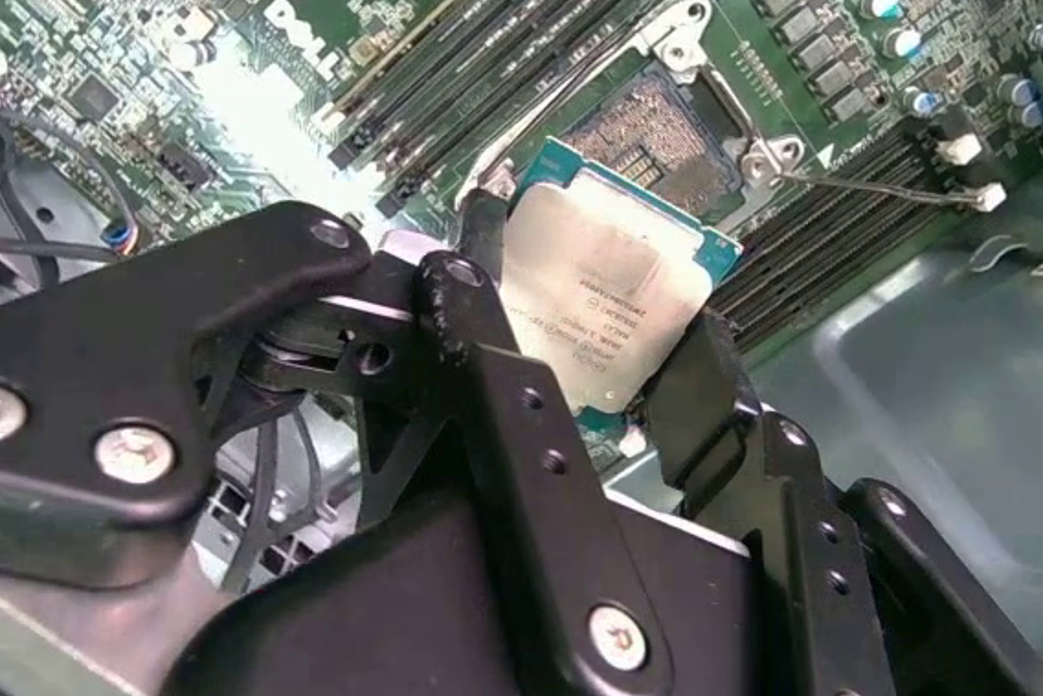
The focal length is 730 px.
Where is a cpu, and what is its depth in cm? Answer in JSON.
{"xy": [610, 300], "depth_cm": 14.4}
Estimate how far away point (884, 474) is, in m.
0.210
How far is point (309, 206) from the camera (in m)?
0.107
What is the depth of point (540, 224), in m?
0.137
